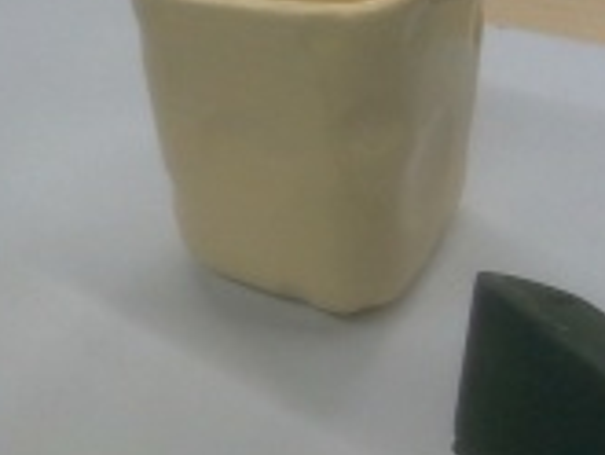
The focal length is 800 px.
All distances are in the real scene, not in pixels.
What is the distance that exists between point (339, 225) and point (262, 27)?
0.063 meters

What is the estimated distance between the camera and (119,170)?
0.338 meters

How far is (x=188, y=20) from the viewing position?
0.693ft

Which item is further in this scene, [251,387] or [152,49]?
[251,387]

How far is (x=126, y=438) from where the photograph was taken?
23.6 cm

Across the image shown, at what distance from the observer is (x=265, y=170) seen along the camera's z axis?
234 millimetres

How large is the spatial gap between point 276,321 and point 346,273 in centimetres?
3.5

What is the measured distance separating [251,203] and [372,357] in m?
0.062

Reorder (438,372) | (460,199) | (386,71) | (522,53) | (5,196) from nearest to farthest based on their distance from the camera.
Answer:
(386,71) → (438,372) → (460,199) → (5,196) → (522,53)

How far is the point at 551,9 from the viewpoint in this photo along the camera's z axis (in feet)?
1.511

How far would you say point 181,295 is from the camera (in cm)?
28.1

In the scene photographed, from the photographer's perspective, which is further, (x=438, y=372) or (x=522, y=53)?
(x=522, y=53)

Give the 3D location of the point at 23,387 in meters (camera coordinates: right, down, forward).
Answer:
(-0.092, 0.053, 0.250)

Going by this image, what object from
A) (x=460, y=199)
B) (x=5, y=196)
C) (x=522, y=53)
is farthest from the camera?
(x=522, y=53)

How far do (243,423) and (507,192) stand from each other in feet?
0.458

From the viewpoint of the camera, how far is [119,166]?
34.1cm

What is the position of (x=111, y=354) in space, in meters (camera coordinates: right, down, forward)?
(-0.064, 0.043, 0.261)

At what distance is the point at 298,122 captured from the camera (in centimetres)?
21.7

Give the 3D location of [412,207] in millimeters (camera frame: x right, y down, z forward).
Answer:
(31, -6, 248)

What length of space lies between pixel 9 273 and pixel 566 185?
8.29 inches

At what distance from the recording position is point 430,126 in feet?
0.782

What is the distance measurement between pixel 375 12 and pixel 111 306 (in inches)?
5.57

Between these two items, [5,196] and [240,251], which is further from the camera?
[5,196]
